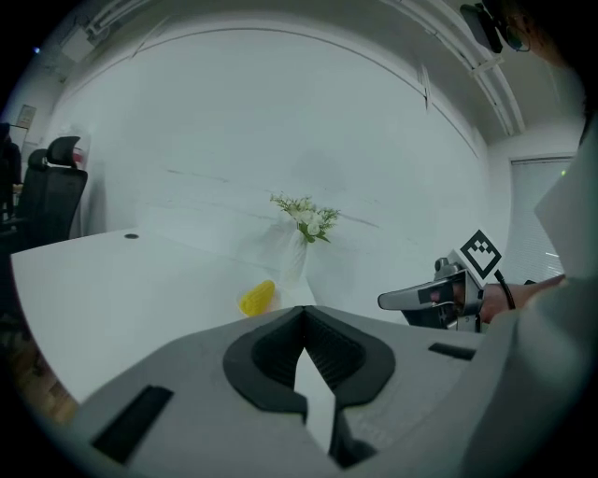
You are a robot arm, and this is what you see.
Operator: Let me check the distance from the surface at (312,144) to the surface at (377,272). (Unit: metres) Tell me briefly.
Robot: Just about 0.709 metres.
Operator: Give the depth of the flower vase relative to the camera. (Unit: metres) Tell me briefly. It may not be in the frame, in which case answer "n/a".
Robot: 0.458 metres, roughly.
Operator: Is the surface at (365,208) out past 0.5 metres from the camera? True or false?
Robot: true
